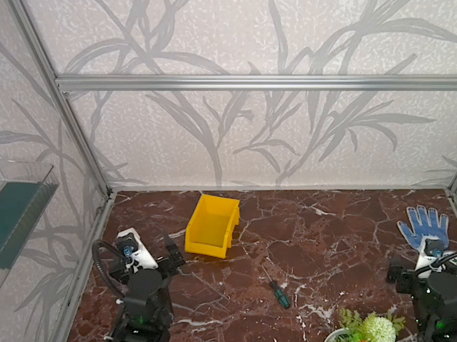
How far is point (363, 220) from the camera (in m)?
1.158
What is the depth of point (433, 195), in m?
1.225
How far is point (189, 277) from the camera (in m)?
1.028
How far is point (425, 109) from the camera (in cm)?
106.1
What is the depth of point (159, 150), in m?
1.159
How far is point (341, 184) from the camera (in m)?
1.276
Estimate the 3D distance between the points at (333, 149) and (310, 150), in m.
0.075
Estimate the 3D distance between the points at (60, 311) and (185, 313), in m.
0.358
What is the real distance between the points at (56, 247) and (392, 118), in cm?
102.3
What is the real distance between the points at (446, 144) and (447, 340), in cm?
72.5
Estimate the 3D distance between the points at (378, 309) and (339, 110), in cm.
56.8
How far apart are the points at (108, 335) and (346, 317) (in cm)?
48.9
